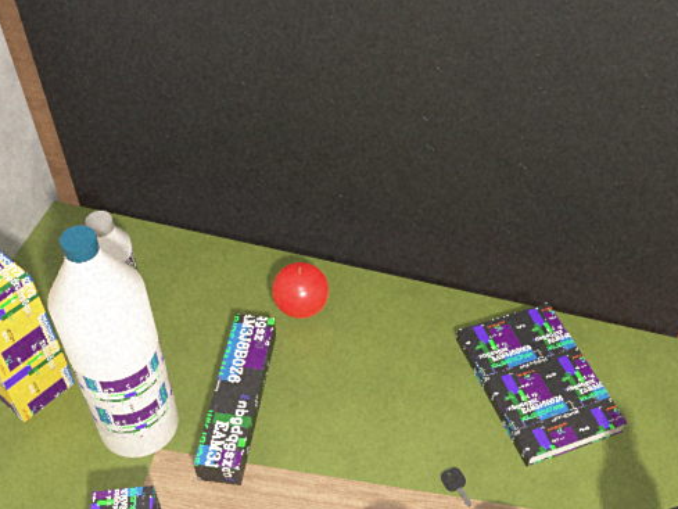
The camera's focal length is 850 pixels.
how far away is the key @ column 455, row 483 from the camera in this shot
The camera is 92.0 cm from the key @ column 455, row 483.
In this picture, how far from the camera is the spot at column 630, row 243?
Around 106.4 cm.
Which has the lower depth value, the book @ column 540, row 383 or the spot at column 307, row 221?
I'd say the book @ column 540, row 383.
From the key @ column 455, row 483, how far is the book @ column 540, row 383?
Approximately 16.2 cm.
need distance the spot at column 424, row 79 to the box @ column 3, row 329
Best guess: 52.7 cm.
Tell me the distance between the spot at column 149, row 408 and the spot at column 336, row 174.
Around 40.4 cm, point to point.
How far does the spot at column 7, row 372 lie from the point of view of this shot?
It's roughly 90.7 cm from the lens.
